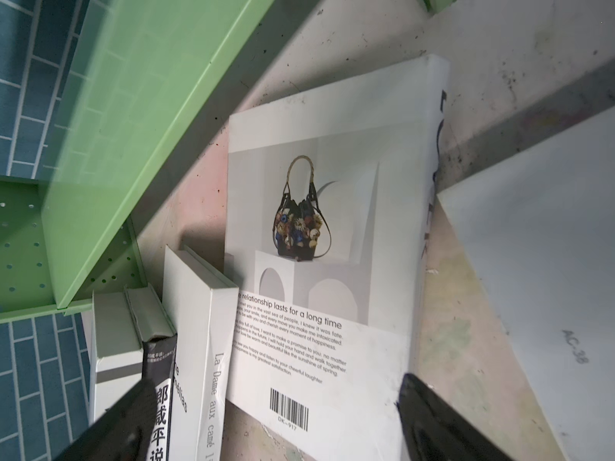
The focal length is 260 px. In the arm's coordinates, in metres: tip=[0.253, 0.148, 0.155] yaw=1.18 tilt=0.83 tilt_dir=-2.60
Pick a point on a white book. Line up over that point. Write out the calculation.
White book: pixel (199, 293)
Going straight down, the gripper lands at: (372, 322)
Gap right in the picture ≈ -0.148 m
Gap up in the picture ≈ 0.003 m
Picture right, in the arm's axes = (cos(yaw), sin(yaw)) = (cos(1.18), sin(1.18)) = (0.381, 0.925)
Picture up, in the arm's axes = (-sin(yaw), cos(yaw)) = (-0.925, 0.381)
Move = gap right * picture right + gap up * picture up = -0.148 * (0.381, 0.925) + 0.003 * (-0.925, 0.381) = (-0.059, -0.136) m
Target = tip + move = (0.253, 0.148) + (-0.059, -0.136) = (0.194, 0.012) m
Distance to move = sqrt((-0.059)^2 + (-0.136)^2) = 0.148 m
Lined up already (within 0.02 m)? 0.148 >= 0.02, so no
